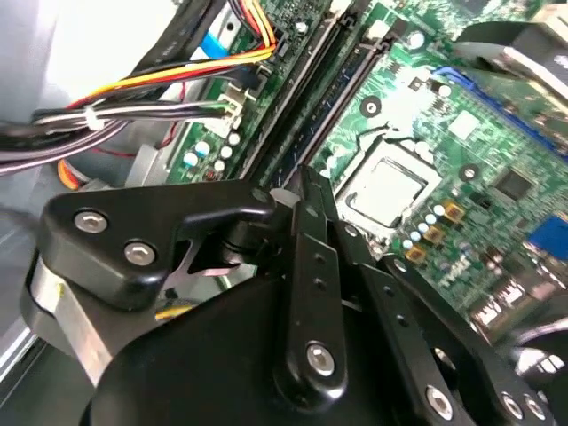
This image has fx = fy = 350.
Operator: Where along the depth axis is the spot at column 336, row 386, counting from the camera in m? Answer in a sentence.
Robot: The depth is 0.061m.
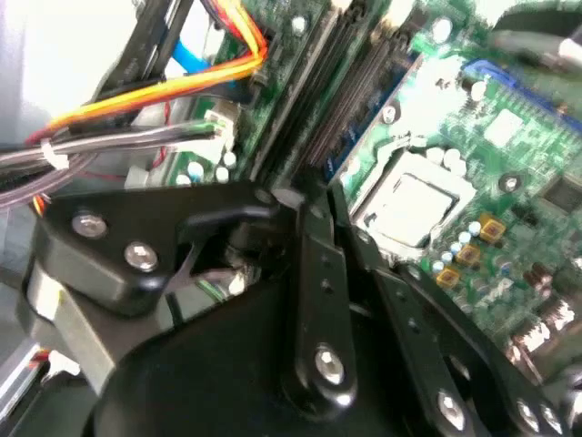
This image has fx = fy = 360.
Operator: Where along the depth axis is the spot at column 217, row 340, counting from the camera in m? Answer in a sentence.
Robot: The depth is 0.068m.
